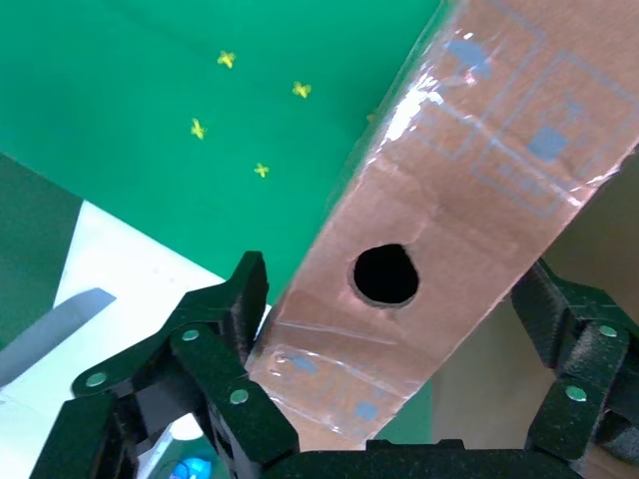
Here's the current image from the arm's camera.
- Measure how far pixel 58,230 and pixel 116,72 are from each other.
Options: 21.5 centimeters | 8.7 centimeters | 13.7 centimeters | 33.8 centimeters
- 21.5 centimeters
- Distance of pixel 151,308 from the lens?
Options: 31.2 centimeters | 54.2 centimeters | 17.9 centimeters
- 54.2 centimeters
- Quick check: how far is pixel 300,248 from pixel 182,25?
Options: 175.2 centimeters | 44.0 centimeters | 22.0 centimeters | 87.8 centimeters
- 22.0 centimeters
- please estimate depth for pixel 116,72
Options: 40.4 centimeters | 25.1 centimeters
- 40.4 centimeters
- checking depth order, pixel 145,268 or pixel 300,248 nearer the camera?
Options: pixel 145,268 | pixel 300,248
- pixel 300,248
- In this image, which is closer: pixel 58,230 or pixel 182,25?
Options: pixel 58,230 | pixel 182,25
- pixel 182,25
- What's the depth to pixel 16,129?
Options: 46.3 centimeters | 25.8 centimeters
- 46.3 centimeters
